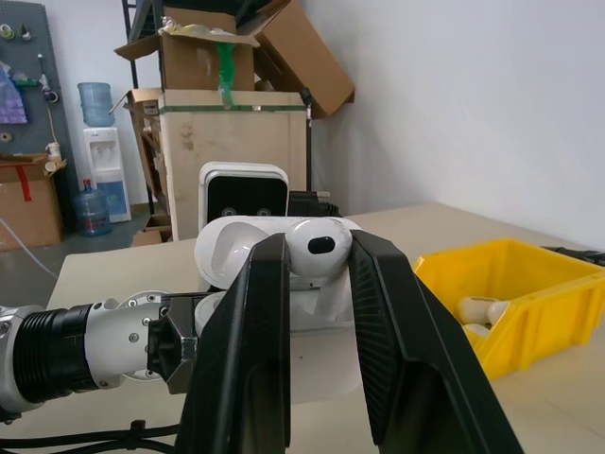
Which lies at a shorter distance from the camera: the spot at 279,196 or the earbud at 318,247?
the earbud at 318,247

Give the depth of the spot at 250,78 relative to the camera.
roughly 97.7 centimeters

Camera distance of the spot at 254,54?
roughly 102.4 centimeters

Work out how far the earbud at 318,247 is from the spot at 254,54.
roughly 105.3 centimeters

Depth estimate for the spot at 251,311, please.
roughly 6.5 centimeters

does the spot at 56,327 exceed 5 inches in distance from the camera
yes

